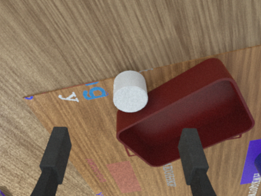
Tell me the distance between the camera and the tray at pixel (195, 111). Answer: ~20.9 centimetres
At what distance from the camera does the cylinder at pixel (130, 91) appear? Answer: ~16.5 centimetres
What's the depth to point (116, 171)? Answer: ~28.0 centimetres
Which one is closer to the lens, point (110, 189) or point (227, 99), in this image? Answer: Point (227, 99)
